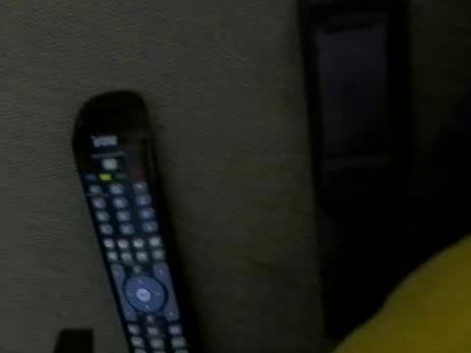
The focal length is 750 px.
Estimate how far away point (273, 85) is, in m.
0.40
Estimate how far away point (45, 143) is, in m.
0.47
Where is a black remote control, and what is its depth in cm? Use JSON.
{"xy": [111, 131], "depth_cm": 41.7}
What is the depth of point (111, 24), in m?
0.41
